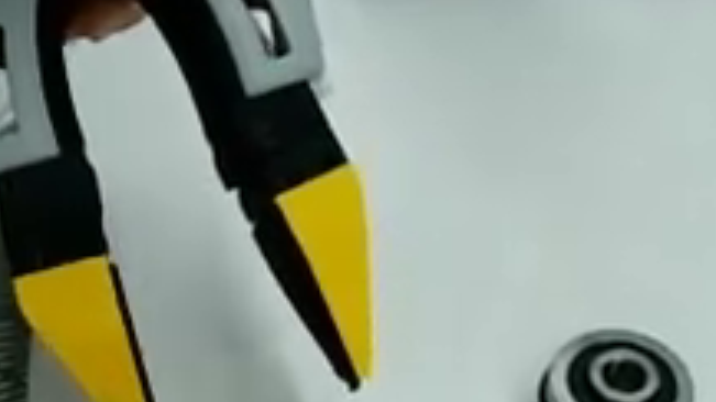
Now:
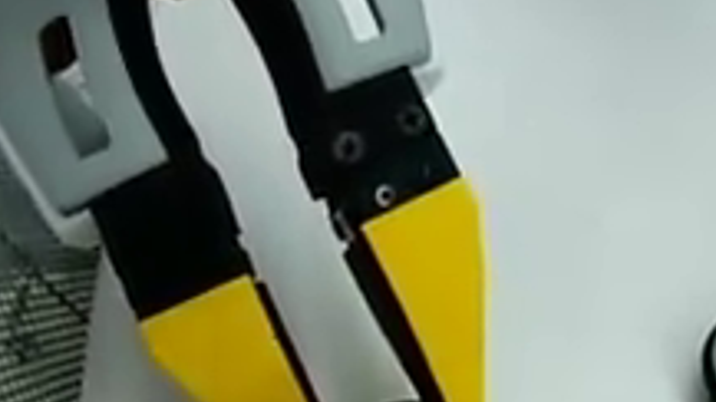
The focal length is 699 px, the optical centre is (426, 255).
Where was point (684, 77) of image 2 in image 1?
[540, 141]
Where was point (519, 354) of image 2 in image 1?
[387, 392]
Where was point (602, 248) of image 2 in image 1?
[458, 300]
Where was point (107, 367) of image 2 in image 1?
out of view
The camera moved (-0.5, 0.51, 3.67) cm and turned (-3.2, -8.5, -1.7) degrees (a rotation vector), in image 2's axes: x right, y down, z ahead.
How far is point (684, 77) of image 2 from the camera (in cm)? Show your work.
Same point in image 1: (540, 141)
Lens distortion: too large to triangulate
Estimated depth ≈ 26.3 cm
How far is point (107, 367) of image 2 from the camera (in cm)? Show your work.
Same point in image 1: out of view, so can't triangulate
Estimated depth ≈ 17.5 cm
